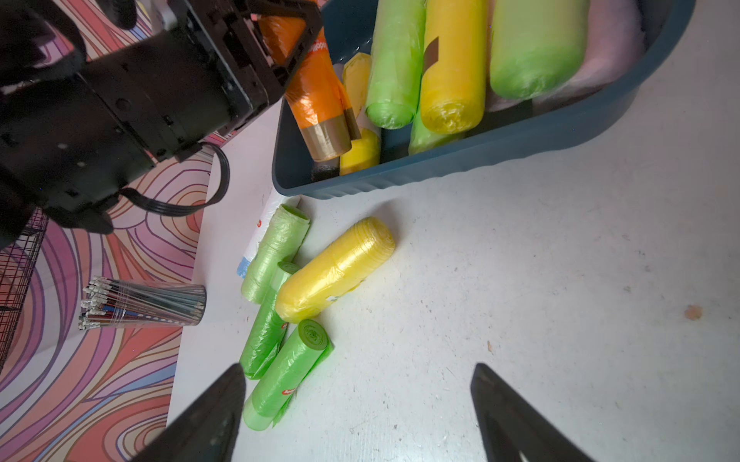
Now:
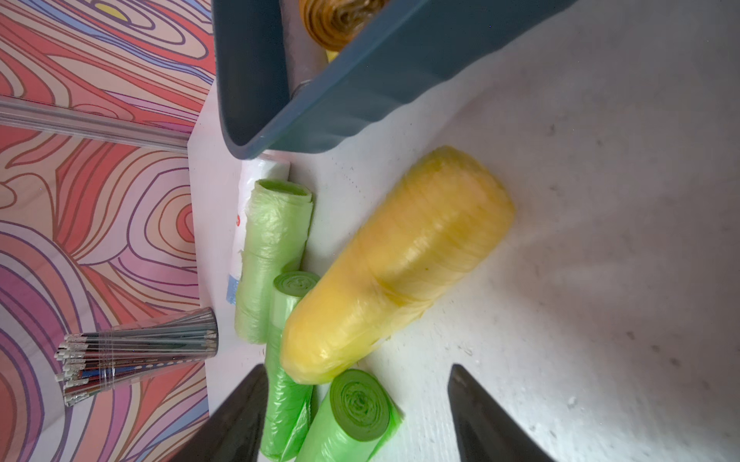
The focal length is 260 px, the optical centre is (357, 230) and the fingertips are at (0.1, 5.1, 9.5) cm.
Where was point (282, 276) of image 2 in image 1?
[282, 262]
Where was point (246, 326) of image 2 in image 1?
[251, 289]
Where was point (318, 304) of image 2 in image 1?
[305, 274]
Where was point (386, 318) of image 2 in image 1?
[338, 283]
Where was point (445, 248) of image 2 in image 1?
[365, 257]
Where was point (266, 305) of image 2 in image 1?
[267, 277]
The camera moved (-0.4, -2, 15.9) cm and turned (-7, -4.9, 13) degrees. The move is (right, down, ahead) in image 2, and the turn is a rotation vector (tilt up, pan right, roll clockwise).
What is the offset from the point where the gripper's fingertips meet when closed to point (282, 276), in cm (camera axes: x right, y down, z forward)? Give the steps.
Same point in image 1: (282, 262)
Lens distortion: small
Without the rotation = (282, 262) rotated by (7, 4.9, -13) degrees = (311, 243)
Shift in y = 243 - 276 = -33 px
Pixels from centre = 243 - 230 = 13 px
Depth = (focal length × move down - pixels from centre × move ahead) / shift = (260 × (-2) - 13 × 15.9) / (-33) = (-520 - 206.7) / (-33) = -726.7 / (-33) = 22.0 cm
Right of the camera ≈ -6.3 cm
Down from the camera ≈ 3.6 cm
Offset = (right, down, depth) - fingertips = (-6.3, 3.6, 22.0) - (0.1, 5.1, 9.5) = (-6.4, -1.5, 12.5) cm
If I closed now, would that point be between the fingertips? no
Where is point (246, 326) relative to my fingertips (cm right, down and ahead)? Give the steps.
Same point in image 1: (251, 289)
Lens distortion: small
Without the rotation = (251, 289) rotated by (7, 4.9, -13) degrees = (290, 274)
Shift in y = 274 - 326 = -52 px
Pixels from centre = 274 - 230 = 44 px
Depth = (focal length × move down - pixels from centre × move ahead) / shift = (260 × (-2) - 44 × 15.9) / (-52) = (-520 - 699.6) / (-52) = -1219.6 / (-52) = 23.5 cm
Right of the camera ≈ -10.0 cm
Down from the camera ≈ 8.1 cm
Offset = (right, down, depth) - fingertips = (-10.0, 8.1, 23.5) - (0.1, 5.1, 9.5) = (-10.1, 3.0, 14.0) cm
If I closed now, would that point be between the fingertips? no
